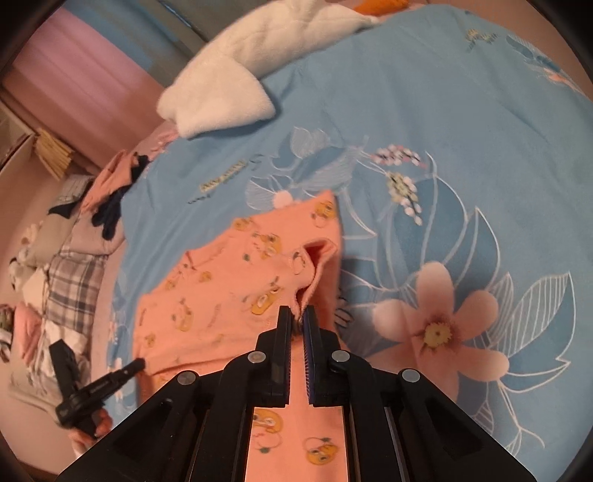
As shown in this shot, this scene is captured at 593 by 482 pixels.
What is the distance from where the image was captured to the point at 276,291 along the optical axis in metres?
0.194

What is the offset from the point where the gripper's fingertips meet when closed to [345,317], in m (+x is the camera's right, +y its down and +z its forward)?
(0.038, 0.013, 0.044)

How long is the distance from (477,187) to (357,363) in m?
0.184

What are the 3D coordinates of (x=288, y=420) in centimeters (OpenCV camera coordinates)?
(-0.6, 13.5, 15.1)

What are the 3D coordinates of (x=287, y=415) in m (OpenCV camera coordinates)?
(-0.007, 0.130, 0.154)

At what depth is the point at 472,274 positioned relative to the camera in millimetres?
129

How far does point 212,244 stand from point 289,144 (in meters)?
0.190

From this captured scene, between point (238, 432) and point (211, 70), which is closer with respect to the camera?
point (238, 432)

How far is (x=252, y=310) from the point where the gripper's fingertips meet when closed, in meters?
0.084

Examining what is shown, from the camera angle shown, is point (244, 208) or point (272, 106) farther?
point (272, 106)

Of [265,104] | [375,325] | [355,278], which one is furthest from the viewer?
[265,104]

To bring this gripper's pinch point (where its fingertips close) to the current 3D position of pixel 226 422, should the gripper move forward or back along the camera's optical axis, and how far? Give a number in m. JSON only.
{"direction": "back", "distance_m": 0.081}

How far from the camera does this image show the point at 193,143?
44.1cm

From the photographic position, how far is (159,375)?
0.827 feet

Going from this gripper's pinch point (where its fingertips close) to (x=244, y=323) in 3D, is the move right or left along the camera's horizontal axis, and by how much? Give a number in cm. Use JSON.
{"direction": "left", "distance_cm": 4.9}

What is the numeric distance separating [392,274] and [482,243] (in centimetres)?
8.0

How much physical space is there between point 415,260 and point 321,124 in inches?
9.46

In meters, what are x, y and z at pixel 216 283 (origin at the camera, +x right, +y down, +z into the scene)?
(-0.093, 0.033, 0.257)

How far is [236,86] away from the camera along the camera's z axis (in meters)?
0.334

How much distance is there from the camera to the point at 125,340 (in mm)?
380

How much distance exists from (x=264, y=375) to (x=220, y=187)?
37.3cm

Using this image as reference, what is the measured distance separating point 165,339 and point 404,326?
287 mm

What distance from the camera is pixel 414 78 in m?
0.216

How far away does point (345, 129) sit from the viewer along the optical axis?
0.841 ft

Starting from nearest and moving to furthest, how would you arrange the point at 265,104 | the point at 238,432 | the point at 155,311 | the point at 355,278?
1. the point at 238,432
2. the point at 355,278
3. the point at 155,311
4. the point at 265,104

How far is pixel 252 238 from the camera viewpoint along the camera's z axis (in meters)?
0.255

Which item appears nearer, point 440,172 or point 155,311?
point 440,172
